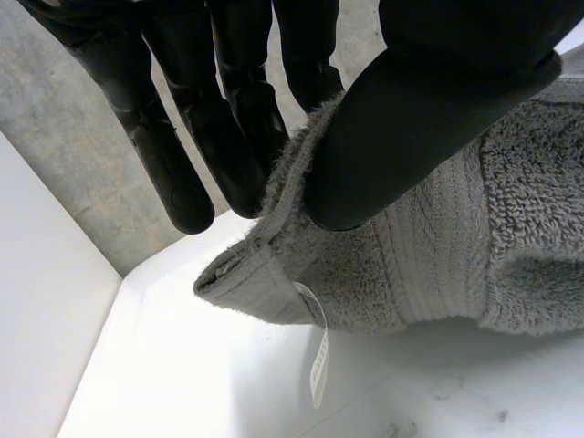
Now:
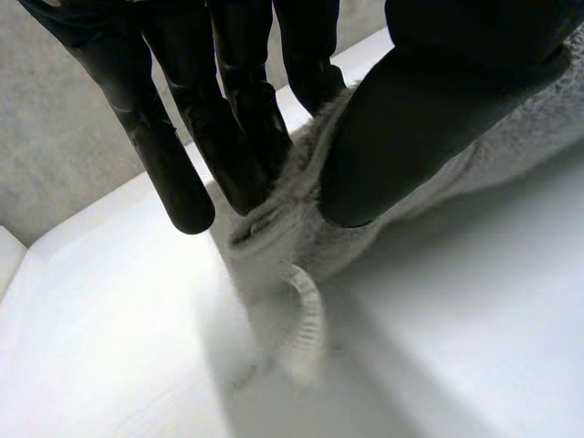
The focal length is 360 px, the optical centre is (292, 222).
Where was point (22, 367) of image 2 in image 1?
[127, 397]
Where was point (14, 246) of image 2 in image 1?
[112, 277]
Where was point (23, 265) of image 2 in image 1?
[118, 296]
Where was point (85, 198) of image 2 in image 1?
[175, 233]
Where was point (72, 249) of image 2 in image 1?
[167, 282]
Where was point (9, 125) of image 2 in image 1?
[119, 166]
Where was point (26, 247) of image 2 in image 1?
[122, 278]
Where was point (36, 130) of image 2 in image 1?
[140, 170]
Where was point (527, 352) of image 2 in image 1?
out of view
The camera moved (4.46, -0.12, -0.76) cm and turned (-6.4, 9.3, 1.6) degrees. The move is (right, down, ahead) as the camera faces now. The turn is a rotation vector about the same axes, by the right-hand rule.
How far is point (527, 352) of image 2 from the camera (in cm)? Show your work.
In image 1: out of view, so can't triangulate
Estimated depth ≈ 15.5 cm
